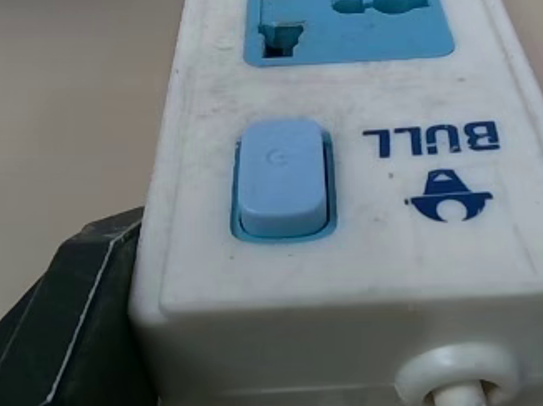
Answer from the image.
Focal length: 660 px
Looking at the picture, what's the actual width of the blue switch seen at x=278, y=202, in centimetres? approx. 1.1 centimetres
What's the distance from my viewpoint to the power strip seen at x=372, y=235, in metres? approx. 0.077 metres
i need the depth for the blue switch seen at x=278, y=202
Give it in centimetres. approx. 7.5 centimetres
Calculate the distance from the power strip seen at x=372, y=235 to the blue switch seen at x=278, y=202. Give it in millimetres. approx. 12 millimetres
